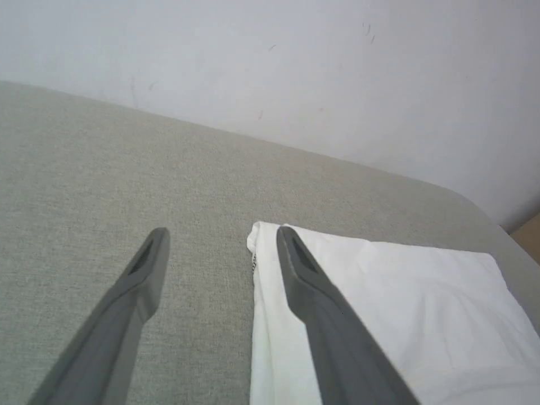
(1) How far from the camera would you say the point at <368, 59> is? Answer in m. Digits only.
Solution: 0.566
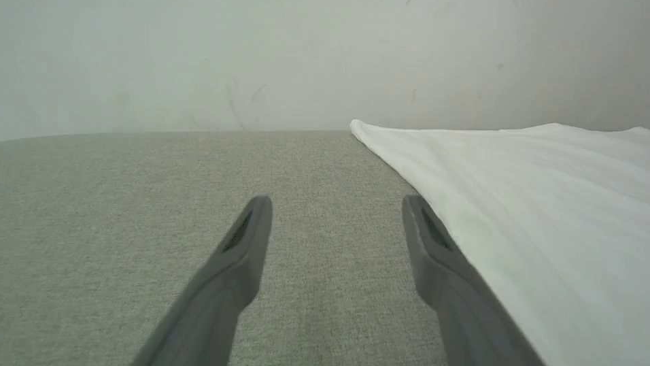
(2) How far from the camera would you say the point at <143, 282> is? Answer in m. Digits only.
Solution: 0.183
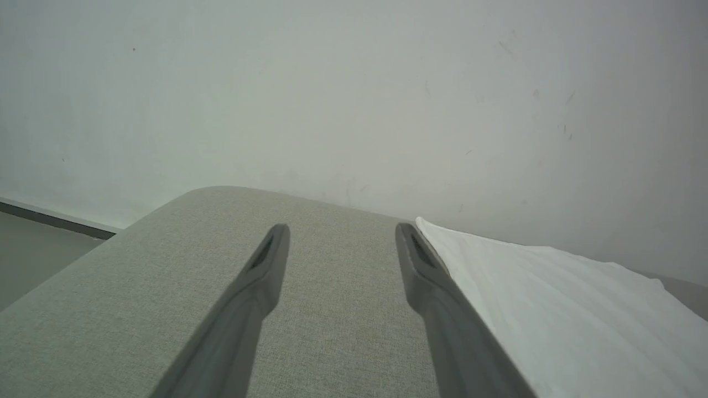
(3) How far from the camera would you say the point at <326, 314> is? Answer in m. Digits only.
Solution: 0.272
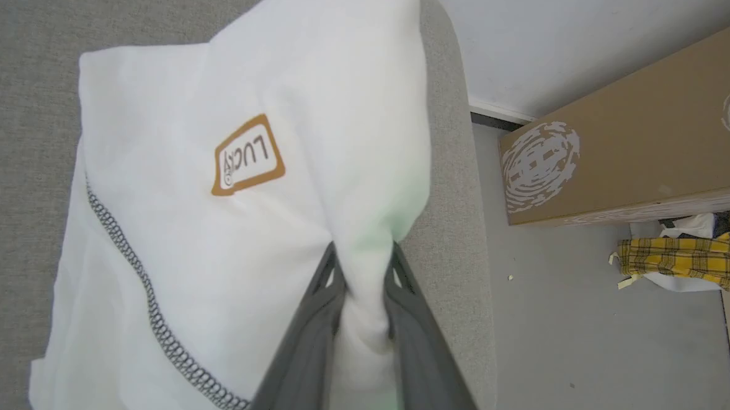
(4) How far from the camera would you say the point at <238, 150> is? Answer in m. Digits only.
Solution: 0.109
